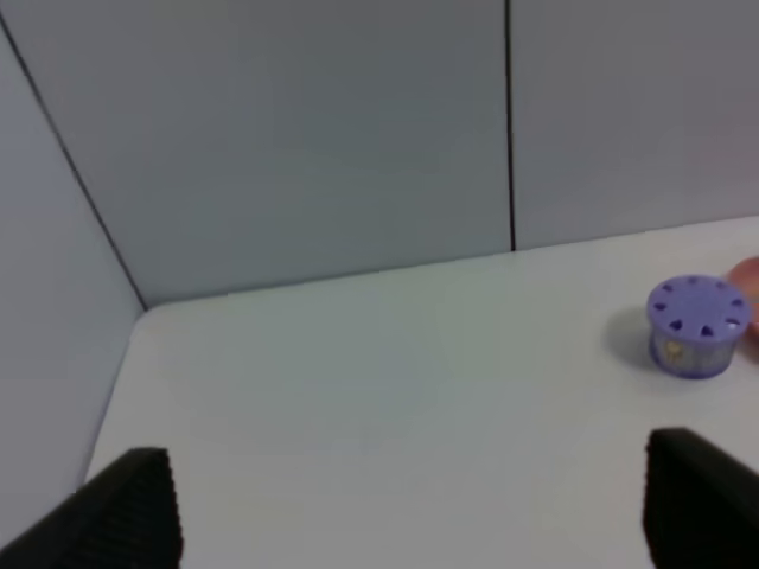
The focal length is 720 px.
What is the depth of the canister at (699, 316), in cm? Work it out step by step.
Real size ~ 8.1 cm
Endpoints: (699, 275), (699, 378)
Apparent size = 378 - 275 = 103 px
Depth = focal length * real size / apparent size = 720 * 8.1 / 103 = 56.6 cm
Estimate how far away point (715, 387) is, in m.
0.535
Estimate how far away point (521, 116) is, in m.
0.602
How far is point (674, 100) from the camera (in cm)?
60.4
